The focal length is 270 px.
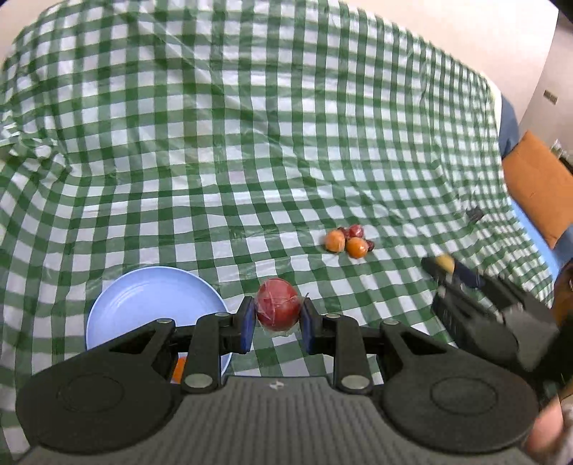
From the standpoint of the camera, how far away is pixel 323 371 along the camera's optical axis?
0.325 m

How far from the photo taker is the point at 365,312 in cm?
40.9

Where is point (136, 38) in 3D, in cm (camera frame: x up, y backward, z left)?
(40.1, -36.1, 28.6)

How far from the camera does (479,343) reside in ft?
0.426

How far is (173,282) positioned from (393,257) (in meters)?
0.413

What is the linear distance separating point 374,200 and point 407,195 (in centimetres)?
12.7

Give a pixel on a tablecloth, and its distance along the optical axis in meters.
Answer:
(251, 125), 0.544 meters

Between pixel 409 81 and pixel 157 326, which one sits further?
pixel 409 81

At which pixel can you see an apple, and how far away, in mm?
(278, 304), 136 mm

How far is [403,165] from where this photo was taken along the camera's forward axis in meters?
0.675

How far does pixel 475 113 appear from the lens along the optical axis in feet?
2.388

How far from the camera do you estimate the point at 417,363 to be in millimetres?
62

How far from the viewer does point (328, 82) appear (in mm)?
561

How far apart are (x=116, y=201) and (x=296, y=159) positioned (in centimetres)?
40.0

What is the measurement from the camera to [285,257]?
0.448 metres

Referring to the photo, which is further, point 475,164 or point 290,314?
point 475,164

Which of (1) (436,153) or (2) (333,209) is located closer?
(2) (333,209)

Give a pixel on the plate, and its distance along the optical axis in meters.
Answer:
(150, 304), 0.336 meters

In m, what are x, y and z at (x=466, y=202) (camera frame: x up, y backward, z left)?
(0.116, -0.698, -0.604)

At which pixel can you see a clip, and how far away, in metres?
(475, 214), 0.699 metres

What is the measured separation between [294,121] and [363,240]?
311 mm
